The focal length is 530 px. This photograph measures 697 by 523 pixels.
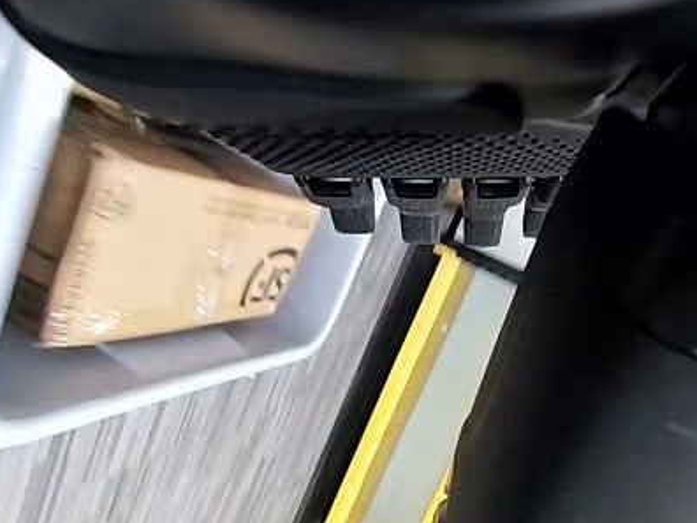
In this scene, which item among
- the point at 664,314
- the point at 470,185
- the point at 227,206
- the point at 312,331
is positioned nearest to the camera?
the point at 664,314

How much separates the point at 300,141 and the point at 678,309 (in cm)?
6.7

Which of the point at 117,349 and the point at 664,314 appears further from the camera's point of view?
the point at 117,349

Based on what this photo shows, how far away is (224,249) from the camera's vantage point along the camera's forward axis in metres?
0.49

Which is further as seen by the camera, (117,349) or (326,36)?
(117,349)

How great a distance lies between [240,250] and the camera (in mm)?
507

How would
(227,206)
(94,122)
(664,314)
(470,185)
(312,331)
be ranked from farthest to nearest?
1. (312,331)
2. (227,206)
3. (94,122)
4. (470,185)
5. (664,314)

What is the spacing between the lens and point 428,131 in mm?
67

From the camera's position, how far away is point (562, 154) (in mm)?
80

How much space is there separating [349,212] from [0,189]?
0.587ft

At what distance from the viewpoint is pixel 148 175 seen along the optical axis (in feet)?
1.23

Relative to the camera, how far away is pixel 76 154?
0.35 metres

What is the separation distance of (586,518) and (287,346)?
54.9 centimetres

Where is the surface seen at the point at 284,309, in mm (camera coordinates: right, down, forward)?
(-71, 55, 640)

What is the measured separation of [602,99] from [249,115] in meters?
0.04

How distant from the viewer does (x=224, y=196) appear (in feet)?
1.48

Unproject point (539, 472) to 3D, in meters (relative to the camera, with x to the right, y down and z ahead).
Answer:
(0.021, 0.024, 0.057)

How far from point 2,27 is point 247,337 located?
362mm

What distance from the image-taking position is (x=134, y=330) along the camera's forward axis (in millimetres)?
439

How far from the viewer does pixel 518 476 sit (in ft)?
0.19

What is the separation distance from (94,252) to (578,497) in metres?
0.36

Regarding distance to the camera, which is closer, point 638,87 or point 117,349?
point 638,87

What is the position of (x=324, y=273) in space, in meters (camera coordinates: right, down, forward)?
(-0.025, 0.014, 0.632)
